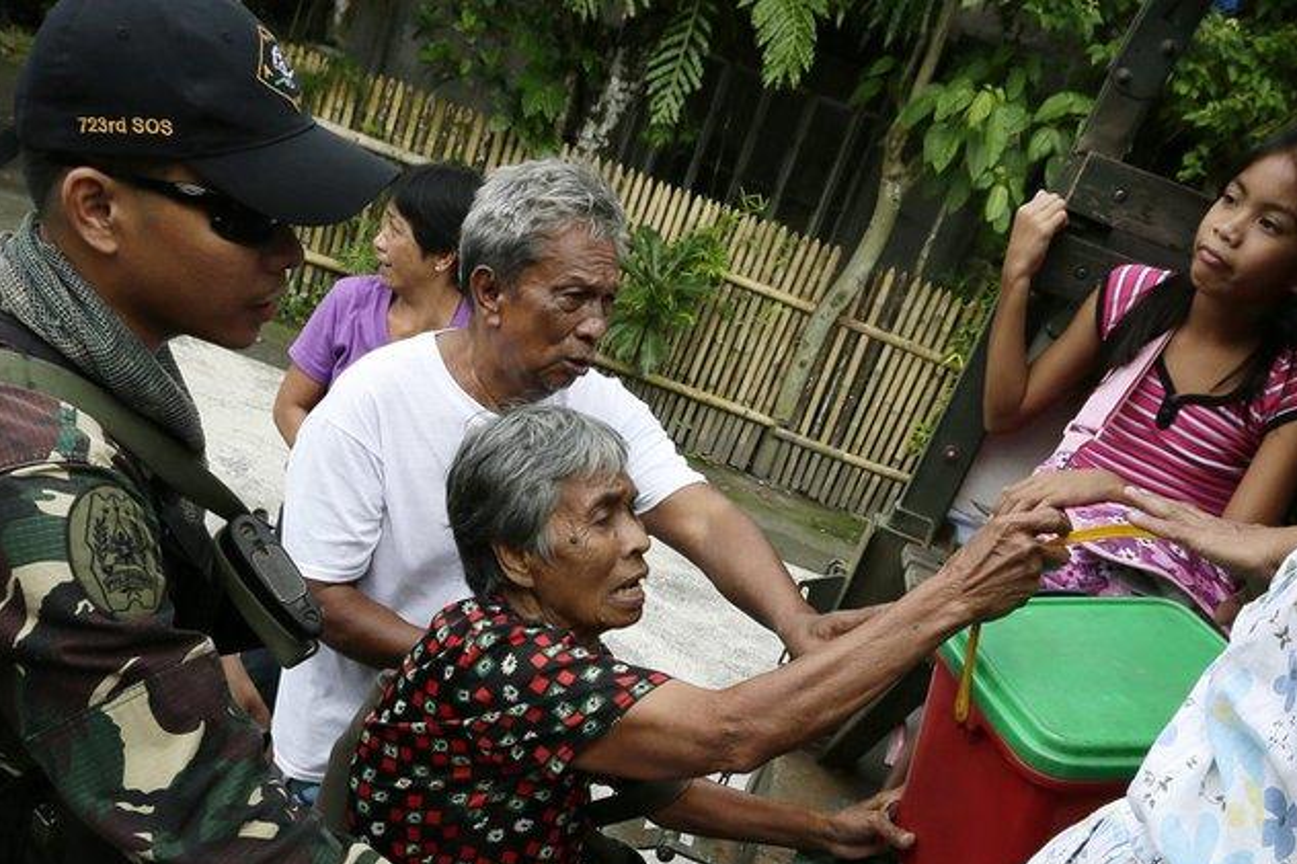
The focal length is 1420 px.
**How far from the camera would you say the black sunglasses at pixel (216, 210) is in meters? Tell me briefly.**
Depth: 1.03 m.

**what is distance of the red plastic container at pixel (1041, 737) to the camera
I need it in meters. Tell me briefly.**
It's 1.20 m away.

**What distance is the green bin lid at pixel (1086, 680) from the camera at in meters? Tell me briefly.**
Maybe 1.28 m.

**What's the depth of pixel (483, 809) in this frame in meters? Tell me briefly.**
It's roughly 1.29 m from the lens.

